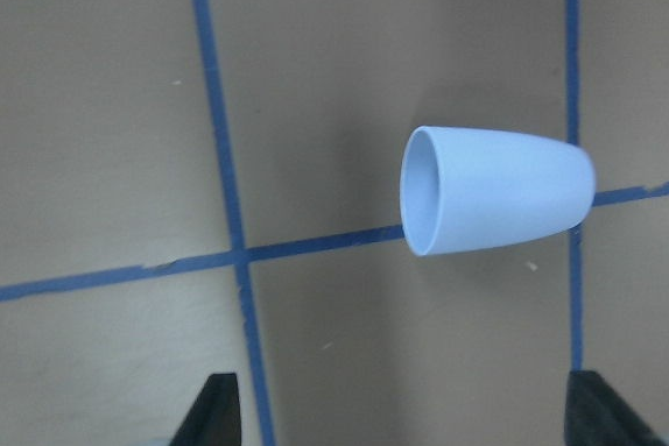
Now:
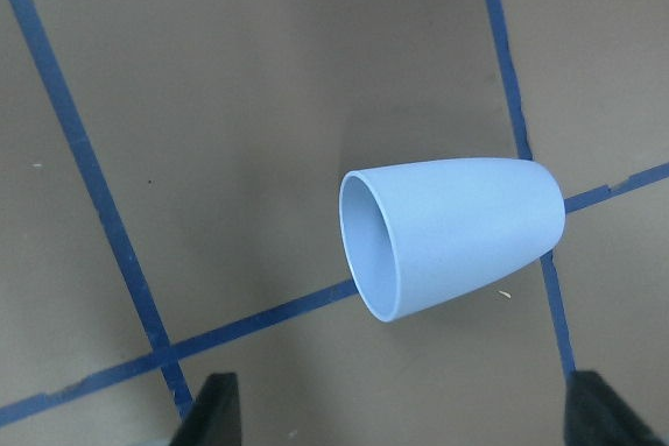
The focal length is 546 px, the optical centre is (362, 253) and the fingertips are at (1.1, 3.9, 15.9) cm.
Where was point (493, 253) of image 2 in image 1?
[523, 214]
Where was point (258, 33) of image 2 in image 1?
[367, 3]
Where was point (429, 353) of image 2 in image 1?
[454, 303]
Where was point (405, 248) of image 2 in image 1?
[450, 197]
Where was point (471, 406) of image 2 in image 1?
[483, 360]
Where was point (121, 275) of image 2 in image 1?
[220, 183]
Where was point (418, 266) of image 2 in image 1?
[458, 214]
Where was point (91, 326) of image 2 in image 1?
[188, 220]
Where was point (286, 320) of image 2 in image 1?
[341, 248]
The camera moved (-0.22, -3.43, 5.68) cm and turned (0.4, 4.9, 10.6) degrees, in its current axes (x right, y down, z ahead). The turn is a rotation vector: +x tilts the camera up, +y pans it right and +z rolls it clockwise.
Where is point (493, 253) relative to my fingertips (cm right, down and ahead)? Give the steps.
Match in image 1: (523, 214)
Lens distortion: small
Corrected for the turn = (523, 214) rotated by (-0.4, -4.9, -10.6) degrees = (464, 194)
Parallax in y = 194 - 253 = -59 px
Pixels from centre = 194 - 253 = -59 px
Depth = (focal length × move down - pixels from centre × move ahead) / parallax = (546 × (-3.43) - (-59) × 5.68) / (-59) = (-1872.78 - (-335.12)) / (-59) = -1537.66 / (-59) = 26.1 cm
Right of the camera = (x - centre x) × depth / focal length = (493 - 362) × 26.1 / 546 = 6.3 cm
Down from the camera = (y - centre y) × depth / focal length = (253 - 253) × 26.1 / 546 = 0.0 cm
From the fingertips = (right, down, depth) - fingertips = (6.3, 0.0, 26.1) - (1.1, 3.9, 15.9) = (5.2, -3.9, 10.2) cm
Between the fingers? no
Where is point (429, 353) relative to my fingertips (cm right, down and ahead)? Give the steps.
Match in image 1: (454, 303)
Lens distortion: small
Corrected for the turn = (454, 303) rotated by (-0.4, -4.9, -10.6) degrees = (415, 293)
Parallax in y = 293 - 353 = -60 px
Pixels from centre = 293 - 253 = 40 px
Depth = (focal length × move down - pixels from centre × move ahead) / parallax = (546 × (-3.43) - 40 × 5.68) / (-60) = (-1872.78 - 227.2) / (-60) = -2099.98 / (-60) = 35.0 cm
Right of the camera = (x - centre x) × depth / focal length = (429 - 362) × 35.0 / 546 = 4.3 cm
Down from the camera = (y - centre y) × depth / focal length = (353 - 253) × 35.0 / 546 = 6.4 cm
From the fingertips = (right, down, depth) - fingertips = (4.3, 6.4, 35.0) - (1.1, 3.9, 15.9) = (3.2, 2.5, 19.1) cm
Between the fingers? no
